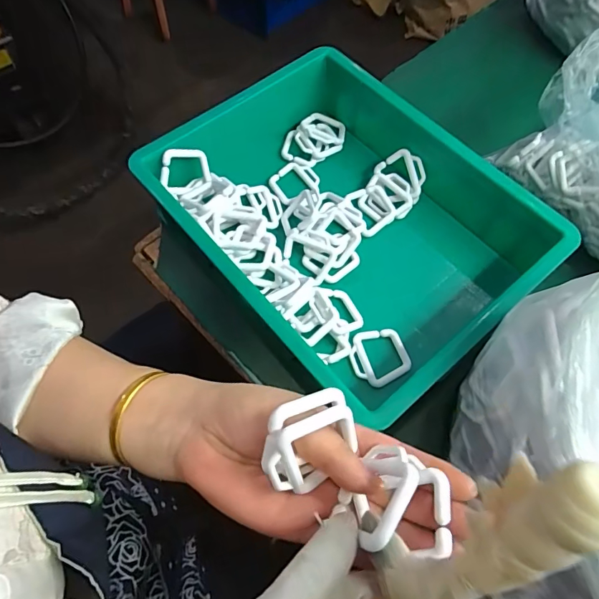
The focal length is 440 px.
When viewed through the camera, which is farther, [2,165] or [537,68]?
[2,165]

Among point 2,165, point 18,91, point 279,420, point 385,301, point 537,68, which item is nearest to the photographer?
point 279,420

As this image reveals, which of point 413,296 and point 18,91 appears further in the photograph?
point 18,91

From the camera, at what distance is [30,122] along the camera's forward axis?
146.6 cm

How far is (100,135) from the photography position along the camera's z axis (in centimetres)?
158.1

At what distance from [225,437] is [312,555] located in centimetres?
7.4

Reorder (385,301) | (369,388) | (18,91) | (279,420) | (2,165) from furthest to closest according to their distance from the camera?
(2,165)
(18,91)
(385,301)
(369,388)
(279,420)

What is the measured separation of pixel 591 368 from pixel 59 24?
1668 millimetres

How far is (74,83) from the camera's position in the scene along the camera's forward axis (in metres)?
1.453

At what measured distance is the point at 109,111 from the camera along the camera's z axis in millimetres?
1544

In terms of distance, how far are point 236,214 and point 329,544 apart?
12.89 inches

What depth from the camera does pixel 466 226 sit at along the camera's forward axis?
1.583ft

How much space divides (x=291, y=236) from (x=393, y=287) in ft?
0.390

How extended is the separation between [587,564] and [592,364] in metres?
0.113

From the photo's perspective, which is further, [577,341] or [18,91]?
[18,91]

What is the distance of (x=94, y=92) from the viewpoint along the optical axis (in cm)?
149.7

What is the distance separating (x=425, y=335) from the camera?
1.411 feet

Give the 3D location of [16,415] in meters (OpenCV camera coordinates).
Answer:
(-0.168, 0.069, 0.261)

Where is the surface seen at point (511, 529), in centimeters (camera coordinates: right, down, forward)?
(6.8, 7.4, 14.2)

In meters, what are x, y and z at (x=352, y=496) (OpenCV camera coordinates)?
(0.030, 0.110, 0.245)

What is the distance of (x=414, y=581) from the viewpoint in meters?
0.170

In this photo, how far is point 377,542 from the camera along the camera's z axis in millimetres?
205

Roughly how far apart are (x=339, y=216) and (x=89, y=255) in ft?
4.274
